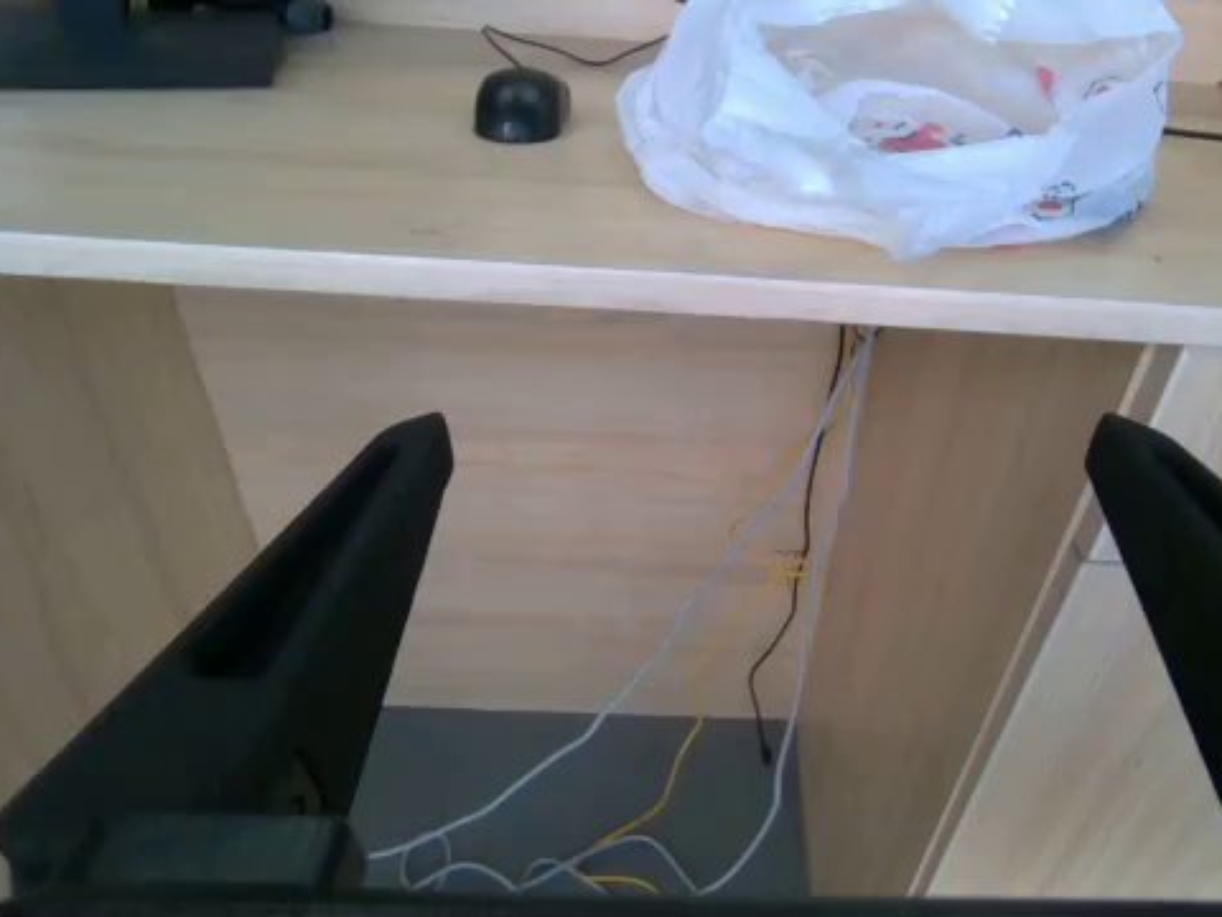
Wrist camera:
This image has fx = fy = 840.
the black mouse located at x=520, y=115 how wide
About 0.05 meters, judging by the image.
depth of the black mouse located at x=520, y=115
Its depth is about 0.47 meters.
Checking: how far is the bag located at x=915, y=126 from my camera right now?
0.46 meters from the camera.
